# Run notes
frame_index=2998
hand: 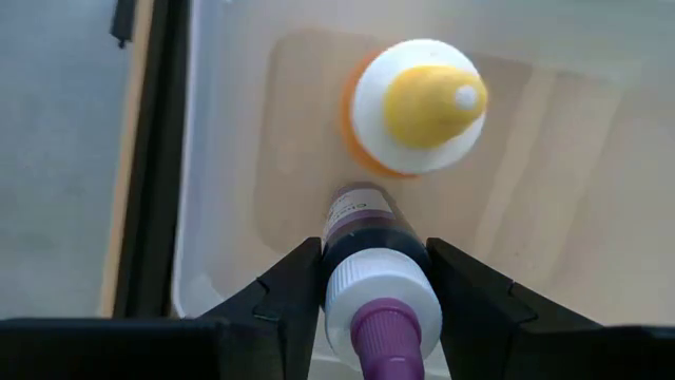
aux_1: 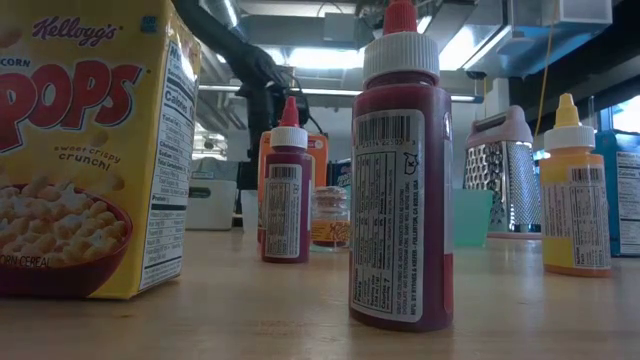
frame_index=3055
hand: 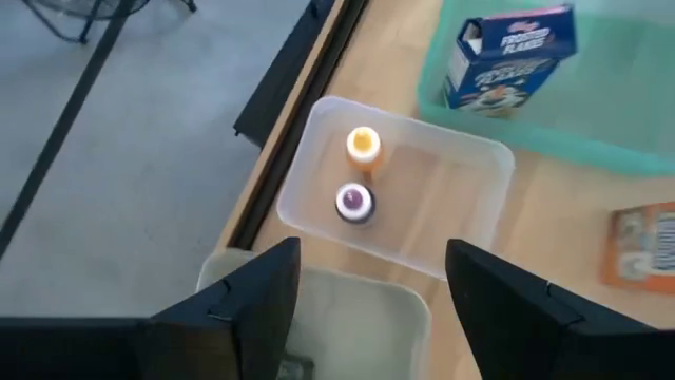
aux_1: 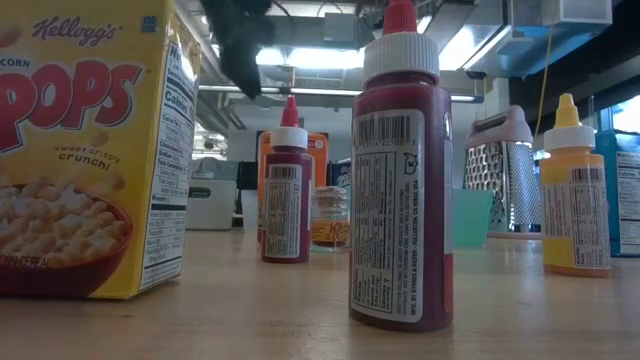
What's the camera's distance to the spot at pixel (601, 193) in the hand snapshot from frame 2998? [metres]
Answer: 0.168 m
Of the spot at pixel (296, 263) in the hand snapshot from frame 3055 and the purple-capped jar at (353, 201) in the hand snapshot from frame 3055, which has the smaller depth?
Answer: The spot at pixel (296, 263) in the hand snapshot from frame 3055
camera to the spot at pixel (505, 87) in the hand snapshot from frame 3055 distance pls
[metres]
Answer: 0.292 m
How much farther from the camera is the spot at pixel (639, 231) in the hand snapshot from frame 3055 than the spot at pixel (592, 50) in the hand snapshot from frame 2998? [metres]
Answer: 0.136 m
